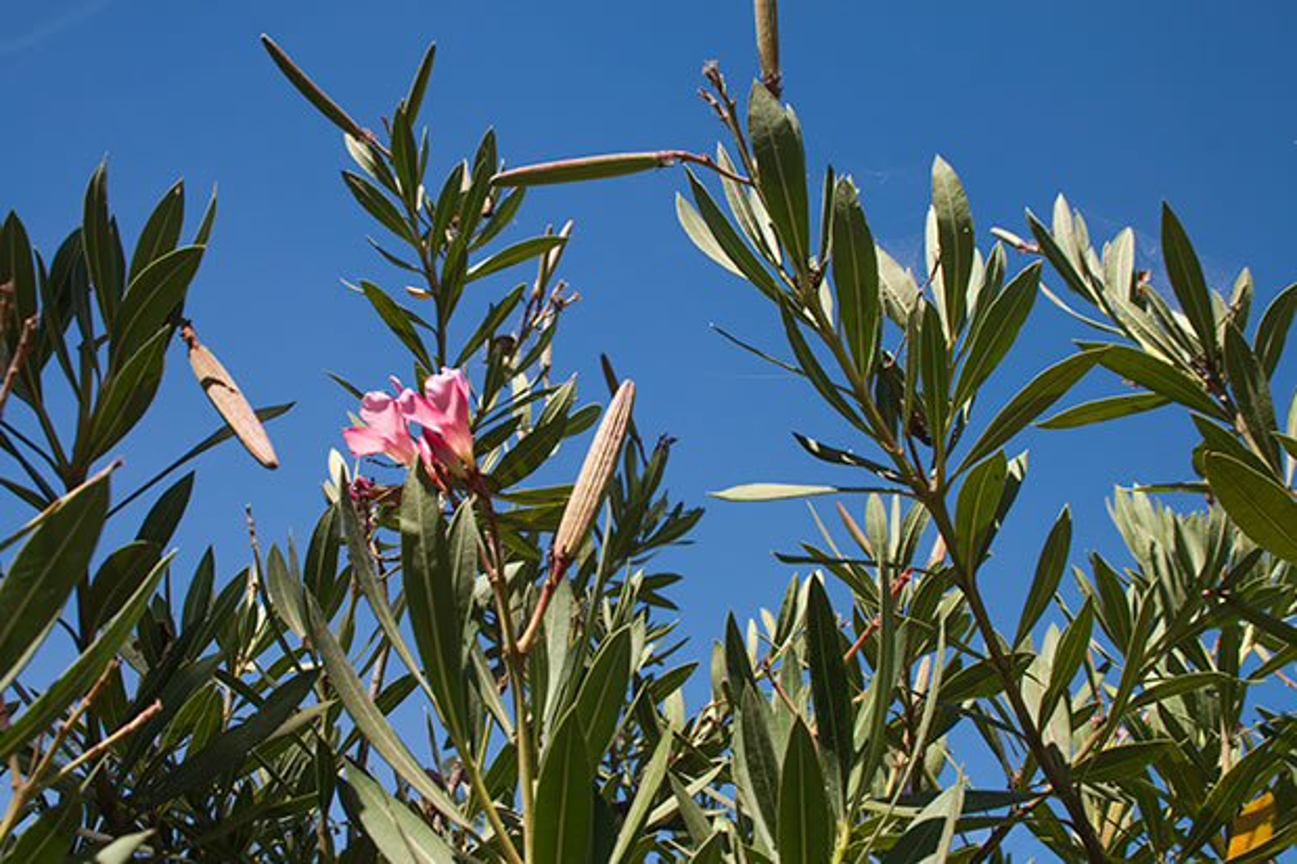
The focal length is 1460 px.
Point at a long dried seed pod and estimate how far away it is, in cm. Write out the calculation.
Pixel: (595, 473)
Opposite edges: (561, 559), (630, 381)
Span in pixels = √((630 - 561)² + (559 - 381)²) = 191 px
Actual span ≈ 9.7 cm
Distance = focal length × actual span / span in pixels = 1460 × 9.7 / 191 = 74.1 cm
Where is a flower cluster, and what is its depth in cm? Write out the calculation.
Pixel: (425, 415)
Opposite edges: (344, 429), (471, 429)
Span in pixels = 471 - 344 = 127 px
Actual span ≈ 7.0 cm
Distance = focal length × actual span / span in pixels = 1460 × 7.0 / 127 = 80.5 cm
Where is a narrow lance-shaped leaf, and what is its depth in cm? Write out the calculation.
Pixel: (434, 599)
Opposite edges: (413, 471), (457, 739)
Span in pixels = √((457 - 413)² + (739 - 471)²) = 272 px
Actual span ≈ 12.8 cm
Distance = focal length × actual span / span in pixels = 1460 × 12.8 / 272 = 68.7 cm
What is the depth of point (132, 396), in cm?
80.9
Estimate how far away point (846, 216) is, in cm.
88.1
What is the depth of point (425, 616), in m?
0.688
